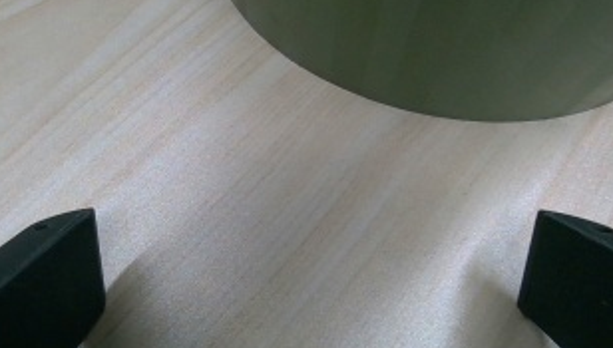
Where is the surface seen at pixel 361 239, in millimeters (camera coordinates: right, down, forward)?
(13, 16, 105)

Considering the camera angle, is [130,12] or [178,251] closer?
[178,251]

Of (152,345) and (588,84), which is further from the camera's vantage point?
(588,84)

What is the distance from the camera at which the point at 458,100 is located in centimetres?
11.7

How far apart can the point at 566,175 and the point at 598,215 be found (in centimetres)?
1.2

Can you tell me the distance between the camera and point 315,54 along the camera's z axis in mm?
122

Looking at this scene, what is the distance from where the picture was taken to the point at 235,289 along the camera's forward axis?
97mm

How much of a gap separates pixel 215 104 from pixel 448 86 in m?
0.062

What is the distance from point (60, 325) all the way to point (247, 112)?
73mm

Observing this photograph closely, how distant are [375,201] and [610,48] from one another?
0.202 ft

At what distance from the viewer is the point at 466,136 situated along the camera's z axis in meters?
0.122

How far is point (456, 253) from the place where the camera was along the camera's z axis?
0.345 feet

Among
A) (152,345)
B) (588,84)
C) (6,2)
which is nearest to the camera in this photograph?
(152,345)

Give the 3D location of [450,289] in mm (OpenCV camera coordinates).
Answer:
(33, 27, 101)

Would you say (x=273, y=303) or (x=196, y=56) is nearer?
(x=273, y=303)

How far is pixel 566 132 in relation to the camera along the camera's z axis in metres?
0.125

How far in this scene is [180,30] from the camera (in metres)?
0.134

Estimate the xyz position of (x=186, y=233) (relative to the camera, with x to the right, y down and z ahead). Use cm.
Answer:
(-2.9, 1.5, 10.2)

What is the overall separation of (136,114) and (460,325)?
0.098m

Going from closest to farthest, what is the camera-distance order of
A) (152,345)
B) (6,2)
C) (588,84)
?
(152,345) → (588,84) → (6,2)

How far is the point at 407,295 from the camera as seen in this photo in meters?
0.099

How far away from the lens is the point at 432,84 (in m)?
0.113
